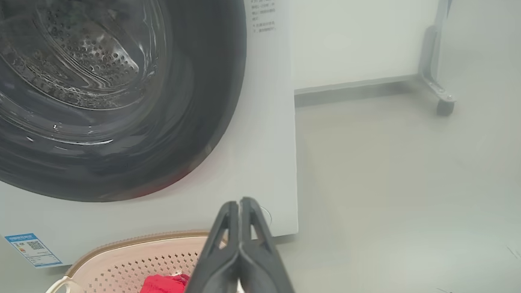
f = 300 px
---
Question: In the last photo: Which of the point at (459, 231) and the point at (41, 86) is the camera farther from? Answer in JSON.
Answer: {"value": "point at (459, 231)"}

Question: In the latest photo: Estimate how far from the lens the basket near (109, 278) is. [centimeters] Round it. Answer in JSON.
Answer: {"value_cm": 48}

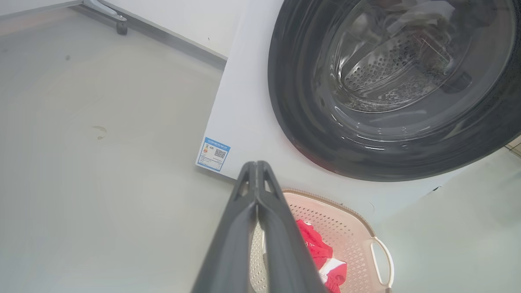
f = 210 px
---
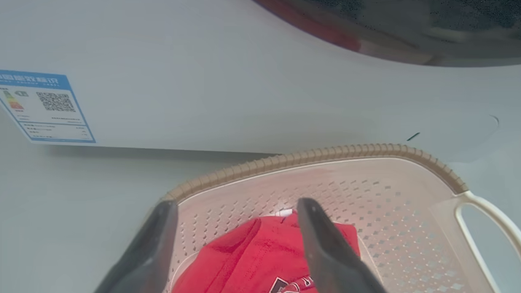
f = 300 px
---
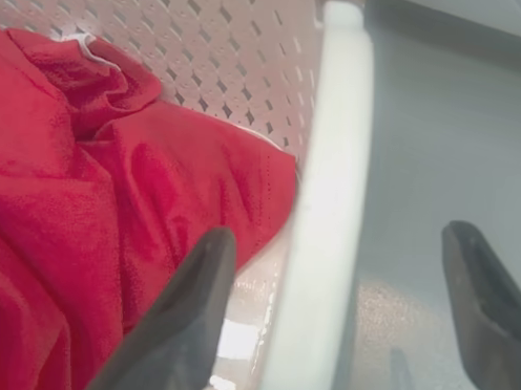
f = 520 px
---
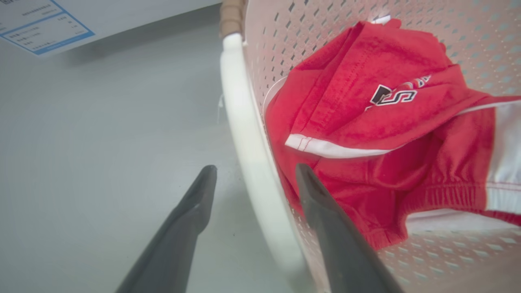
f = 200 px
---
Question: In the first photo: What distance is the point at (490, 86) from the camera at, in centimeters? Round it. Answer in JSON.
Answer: {"value_cm": 104}

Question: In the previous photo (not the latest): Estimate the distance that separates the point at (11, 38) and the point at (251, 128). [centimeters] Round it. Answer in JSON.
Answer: {"value_cm": 9}

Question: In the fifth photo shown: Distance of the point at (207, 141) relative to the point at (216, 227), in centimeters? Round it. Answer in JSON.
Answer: {"value_cm": 10}

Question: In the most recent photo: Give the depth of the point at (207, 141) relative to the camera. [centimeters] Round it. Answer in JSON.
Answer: {"value_cm": 23}

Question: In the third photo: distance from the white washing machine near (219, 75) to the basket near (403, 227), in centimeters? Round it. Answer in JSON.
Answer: {"value_cm": 24}

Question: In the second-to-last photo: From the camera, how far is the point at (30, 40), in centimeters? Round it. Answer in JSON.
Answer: {"value_cm": 20}

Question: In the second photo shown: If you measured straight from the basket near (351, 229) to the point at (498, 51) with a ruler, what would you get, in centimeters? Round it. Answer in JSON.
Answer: {"value_cm": 46}

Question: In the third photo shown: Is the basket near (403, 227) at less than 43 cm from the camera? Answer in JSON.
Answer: {"value": true}

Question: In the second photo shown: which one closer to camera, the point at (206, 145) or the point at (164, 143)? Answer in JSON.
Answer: {"value": "point at (206, 145)"}

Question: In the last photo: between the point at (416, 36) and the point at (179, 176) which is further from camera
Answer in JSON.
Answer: {"value": "point at (179, 176)"}

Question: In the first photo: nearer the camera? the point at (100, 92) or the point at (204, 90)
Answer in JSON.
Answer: {"value": "point at (204, 90)"}

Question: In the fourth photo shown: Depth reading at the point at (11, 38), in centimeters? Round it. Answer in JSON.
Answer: {"value_cm": 20}

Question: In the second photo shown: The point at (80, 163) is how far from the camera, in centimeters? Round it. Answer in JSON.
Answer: {"value_cm": 51}

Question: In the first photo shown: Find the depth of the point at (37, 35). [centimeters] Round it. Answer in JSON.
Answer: {"value_cm": 41}

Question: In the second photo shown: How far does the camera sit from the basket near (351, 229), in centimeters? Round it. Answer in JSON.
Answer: {"value_cm": 55}

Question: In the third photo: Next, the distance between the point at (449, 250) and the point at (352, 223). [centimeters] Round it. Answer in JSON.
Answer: {"value_cm": 11}

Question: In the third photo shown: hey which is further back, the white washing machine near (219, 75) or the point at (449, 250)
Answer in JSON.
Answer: {"value": "point at (449, 250)"}

